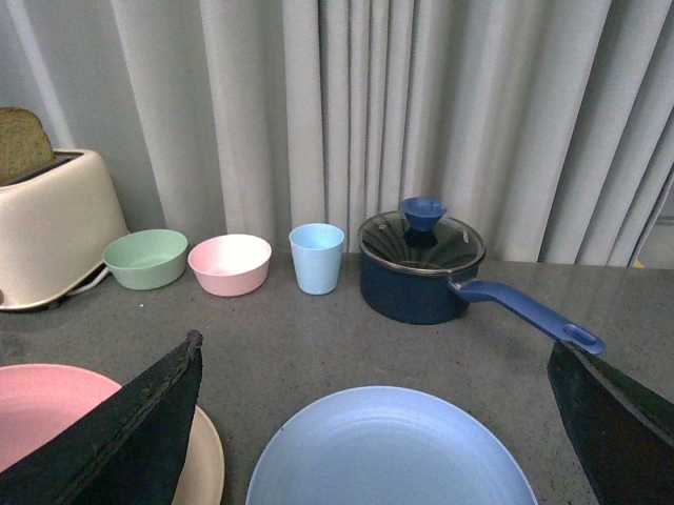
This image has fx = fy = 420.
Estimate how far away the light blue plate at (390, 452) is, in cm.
36.2
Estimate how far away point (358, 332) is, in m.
0.530
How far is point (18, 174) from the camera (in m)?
0.540
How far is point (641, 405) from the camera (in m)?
0.074
